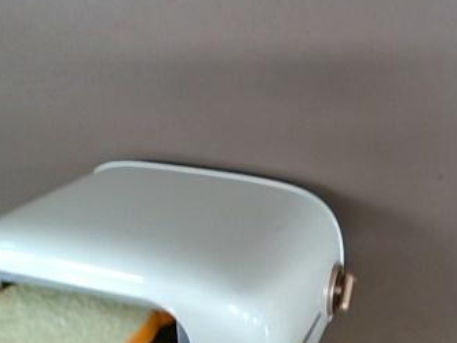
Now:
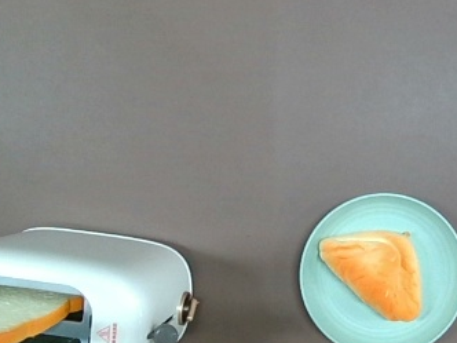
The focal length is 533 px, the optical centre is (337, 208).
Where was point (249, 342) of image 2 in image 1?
[431, 333]
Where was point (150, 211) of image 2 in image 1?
[280, 131]
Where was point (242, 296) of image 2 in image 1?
[425, 269]
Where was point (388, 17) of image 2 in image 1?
out of view
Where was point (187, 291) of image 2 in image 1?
[338, 262]
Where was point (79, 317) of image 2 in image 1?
[173, 339]
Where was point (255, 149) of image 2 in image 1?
out of view
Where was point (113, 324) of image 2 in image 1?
out of view
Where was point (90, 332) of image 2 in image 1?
out of view
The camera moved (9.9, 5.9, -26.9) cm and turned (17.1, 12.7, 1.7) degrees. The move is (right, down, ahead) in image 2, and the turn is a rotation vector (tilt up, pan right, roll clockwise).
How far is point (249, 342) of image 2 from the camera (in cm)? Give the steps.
Match in image 1: (431, 333)
Lens distortion: small
Corrected for the turn = (431, 333) rotated by (-17.1, -12.7, -1.7) degrees = (322, 515)
Disparity in y = 515 - 342 = 173 px
Pixels from centre = 515 - 208 = 307 px
Depth = (focal length × move down - pixels from centre × move ahead) / disparity = (533 × 5.9 - 307 × (-26.9)) / 173 = (3144.7 - (-8258.3)) / 173 = 11403 / 173 = 65.9 cm
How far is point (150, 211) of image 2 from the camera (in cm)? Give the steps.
Match in image 1: (280, 131)
Lens distortion: small
Corrected for the turn = (280, 131) rotated by (-17.1, -12.7, -1.7) degrees = (154, 296)
Disparity in y = 296 - 211 = 85 px
Pixels from centre = 296 - 208 = 88 px
Depth = (focal length × move down - pixels from centre × move ahead) / disparity = (533 × 5.9 - 88 × (-26.9)) / 85 = (3144.7 - (-2367.2)) / 85 = 5511.9 / 85 = 64.8 cm
